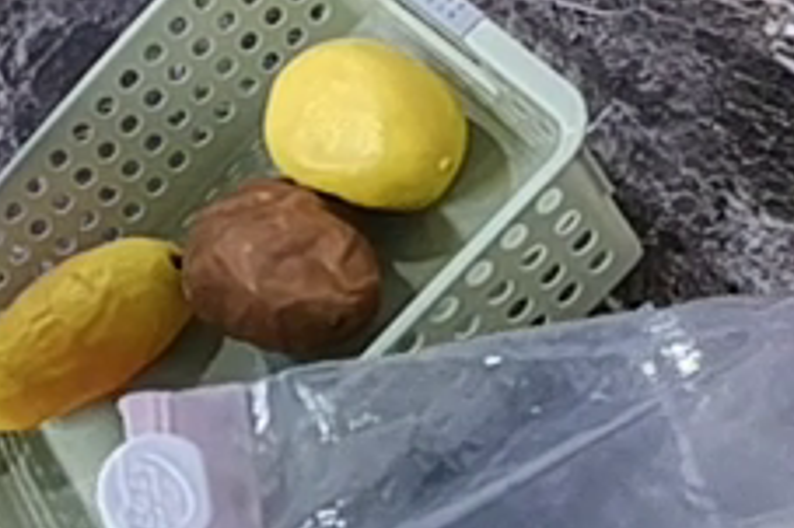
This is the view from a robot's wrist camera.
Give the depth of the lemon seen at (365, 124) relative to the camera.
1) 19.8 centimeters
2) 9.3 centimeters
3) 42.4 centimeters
3)
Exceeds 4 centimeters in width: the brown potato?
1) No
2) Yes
2)
